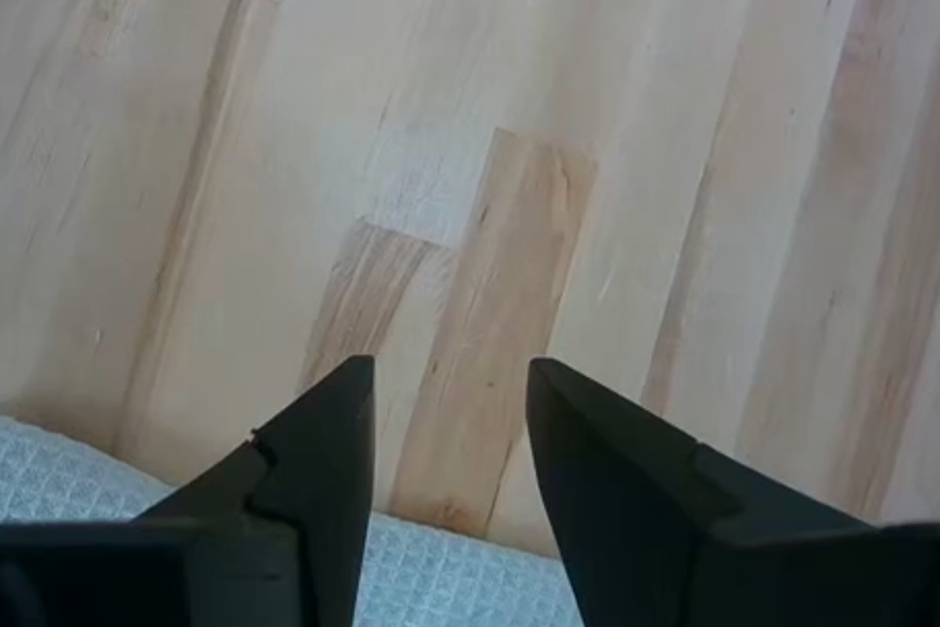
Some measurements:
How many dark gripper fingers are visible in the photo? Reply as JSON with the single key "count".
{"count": 2}
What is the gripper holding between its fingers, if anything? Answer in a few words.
Nothing
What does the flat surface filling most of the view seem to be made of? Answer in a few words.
Wood
Depth estimate for the folded pale waffle cloth located at x=40, y=491, please. (Unit: inches) Don't use digits.
Eight inches
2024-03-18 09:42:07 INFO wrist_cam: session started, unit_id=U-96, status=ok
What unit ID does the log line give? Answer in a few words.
U-96
In which lateral direction, left or right, does the folded pale waffle cloth located at x=40, y=491 sit relative to the gripper?
Left
